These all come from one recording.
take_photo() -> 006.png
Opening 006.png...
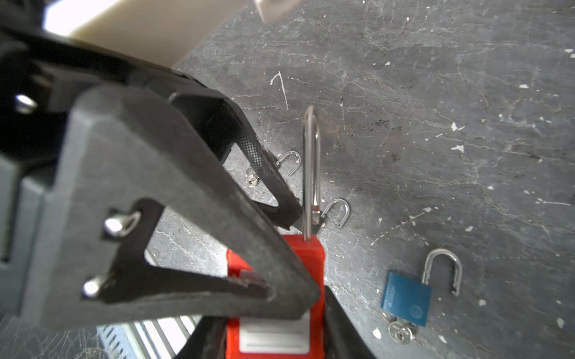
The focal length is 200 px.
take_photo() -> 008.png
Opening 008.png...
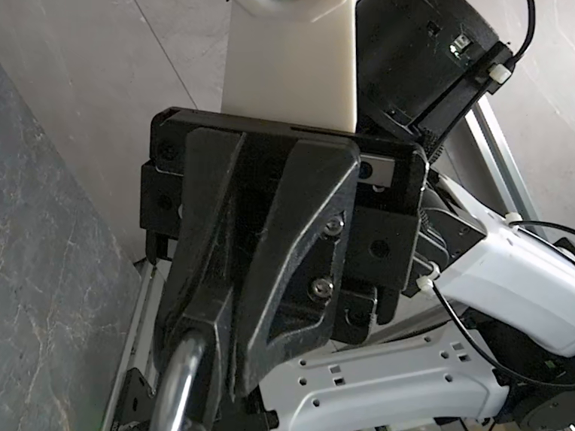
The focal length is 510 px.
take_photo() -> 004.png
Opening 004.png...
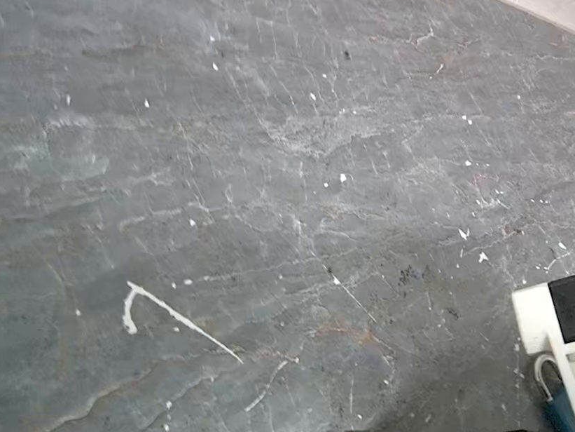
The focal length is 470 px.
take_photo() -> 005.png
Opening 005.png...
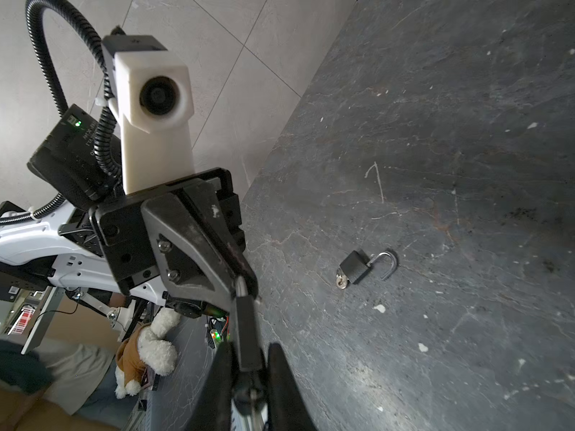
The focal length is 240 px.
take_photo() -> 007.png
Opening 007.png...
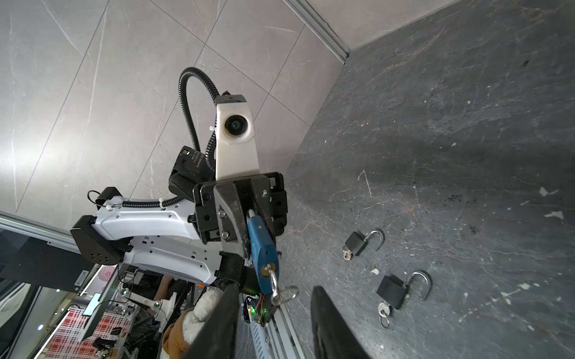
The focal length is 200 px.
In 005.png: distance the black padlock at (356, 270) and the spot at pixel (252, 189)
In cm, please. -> 41.2 cm.
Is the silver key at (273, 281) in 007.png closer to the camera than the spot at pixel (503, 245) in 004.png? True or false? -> True.
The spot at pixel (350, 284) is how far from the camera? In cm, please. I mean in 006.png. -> 22.0 cm.
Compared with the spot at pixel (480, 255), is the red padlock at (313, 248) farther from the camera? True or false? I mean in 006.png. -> False.
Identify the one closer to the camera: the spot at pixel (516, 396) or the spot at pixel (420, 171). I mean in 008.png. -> The spot at pixel (420, 171).
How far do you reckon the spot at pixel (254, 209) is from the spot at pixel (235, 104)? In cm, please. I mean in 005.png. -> 28.8 cm.
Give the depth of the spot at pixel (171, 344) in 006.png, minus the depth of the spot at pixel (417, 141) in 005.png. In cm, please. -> -8.1 cm.
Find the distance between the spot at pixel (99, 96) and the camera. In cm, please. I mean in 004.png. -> 31.8 cm.
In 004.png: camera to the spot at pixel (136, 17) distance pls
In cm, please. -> 35.3 cm.
